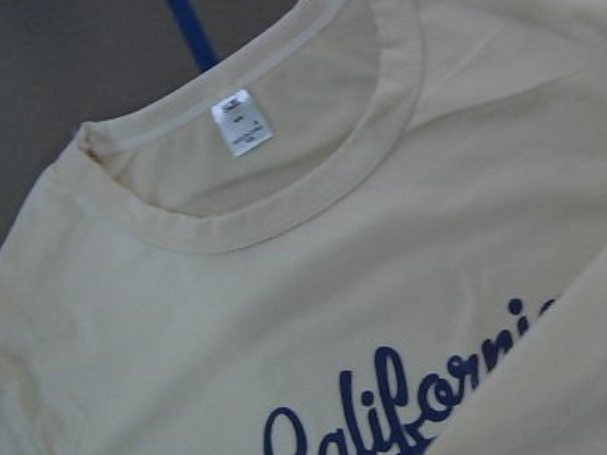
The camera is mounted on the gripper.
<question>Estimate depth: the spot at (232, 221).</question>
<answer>0.349m</answer>
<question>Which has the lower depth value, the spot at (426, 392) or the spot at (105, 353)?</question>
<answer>The spot at (426, 392)</answer>
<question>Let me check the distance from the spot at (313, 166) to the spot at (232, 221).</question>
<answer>0.048m</answer>
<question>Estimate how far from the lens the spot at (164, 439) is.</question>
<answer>0.378m</answer>
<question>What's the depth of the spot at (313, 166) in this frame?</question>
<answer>0.332m</answer>
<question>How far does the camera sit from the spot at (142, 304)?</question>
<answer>0.372m</answer>
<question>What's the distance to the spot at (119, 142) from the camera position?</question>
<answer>0.362m</answer>
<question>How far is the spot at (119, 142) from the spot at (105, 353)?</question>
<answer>0.107m</answer>
